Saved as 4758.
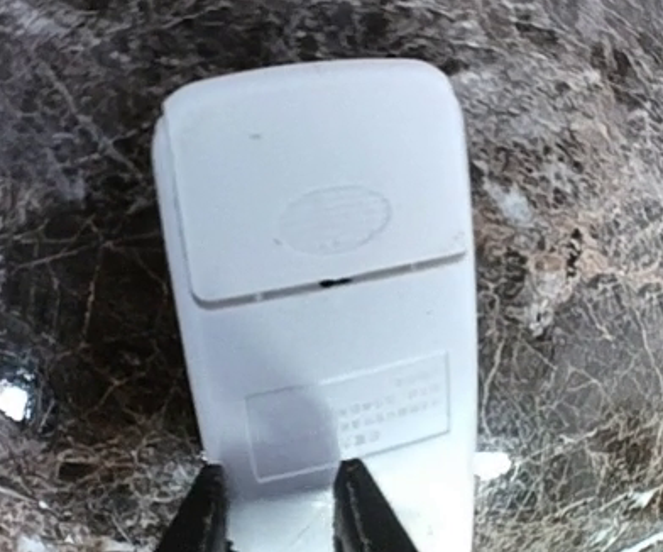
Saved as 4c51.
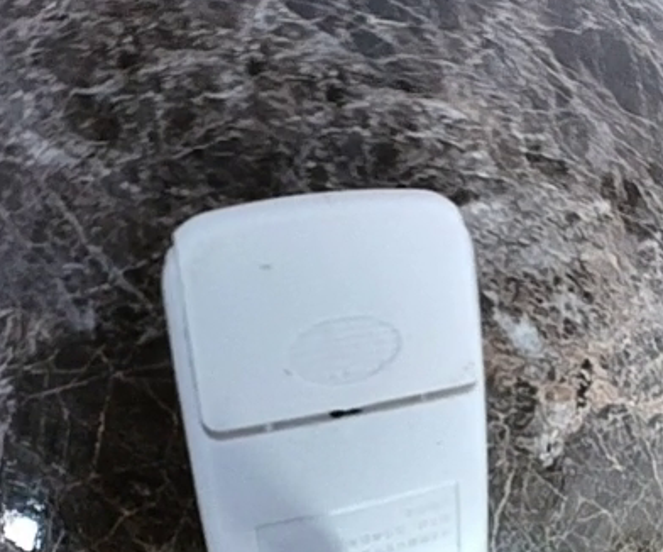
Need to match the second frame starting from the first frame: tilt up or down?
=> up
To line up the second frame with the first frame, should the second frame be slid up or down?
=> up
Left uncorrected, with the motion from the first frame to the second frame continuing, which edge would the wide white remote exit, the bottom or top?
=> bottom
